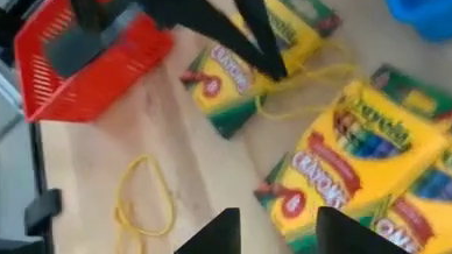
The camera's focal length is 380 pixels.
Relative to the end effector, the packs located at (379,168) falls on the right.
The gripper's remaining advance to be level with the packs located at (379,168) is 79 millimeters.
